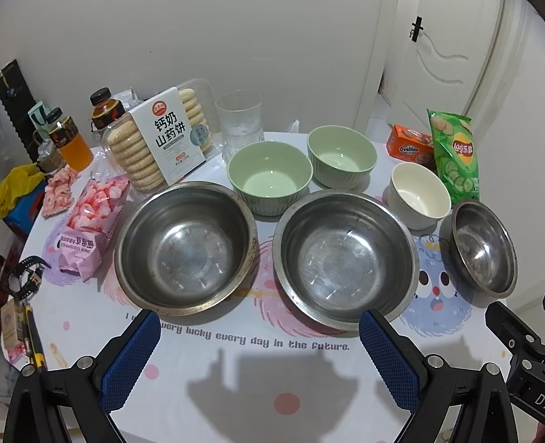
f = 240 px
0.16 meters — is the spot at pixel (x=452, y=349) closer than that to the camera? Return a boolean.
false
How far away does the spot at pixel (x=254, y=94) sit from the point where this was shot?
~0.355 meters
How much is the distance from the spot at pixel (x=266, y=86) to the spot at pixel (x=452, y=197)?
~0.865 meters
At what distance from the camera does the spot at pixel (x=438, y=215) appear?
~0.332 meters
